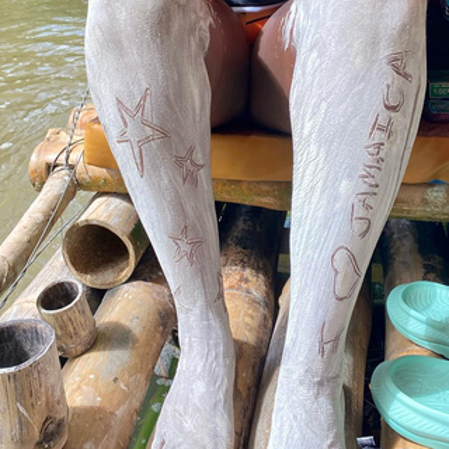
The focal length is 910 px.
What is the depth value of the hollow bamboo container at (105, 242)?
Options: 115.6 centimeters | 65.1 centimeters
115.6 centimeters
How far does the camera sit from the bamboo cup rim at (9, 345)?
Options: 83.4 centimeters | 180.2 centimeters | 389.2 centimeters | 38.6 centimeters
83.4 centimeters
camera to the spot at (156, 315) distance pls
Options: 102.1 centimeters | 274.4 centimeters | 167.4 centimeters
102.1 centimeters
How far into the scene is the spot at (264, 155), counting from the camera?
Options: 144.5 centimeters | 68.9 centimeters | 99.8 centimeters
99.8 centimeters
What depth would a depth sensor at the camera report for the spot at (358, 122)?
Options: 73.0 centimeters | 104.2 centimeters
73.0 centimeters
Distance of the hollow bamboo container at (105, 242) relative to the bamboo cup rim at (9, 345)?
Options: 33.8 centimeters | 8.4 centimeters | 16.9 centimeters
33.8 centimeters
